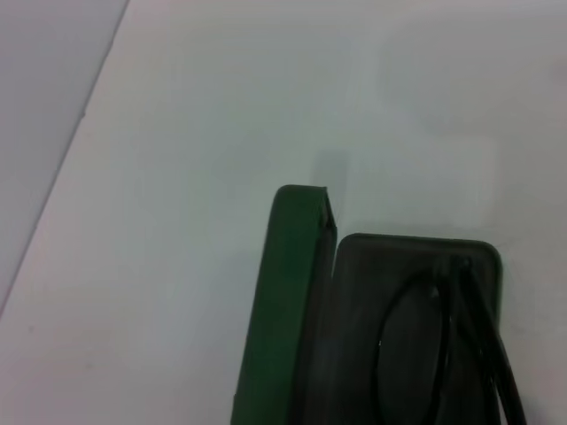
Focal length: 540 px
How much farther pixel 446,19 is than pixel 335,376 from the camera: 4.0 cm.
Out of pixel 357,375 and pixel 275,39, the one further from the camera is pixel 275,39.
Pixel 56,241 sits 32.1 cm from the camera.
The real-world distance between pixel 393,32 and pixel 453,81 is approximately 4.2 cm.
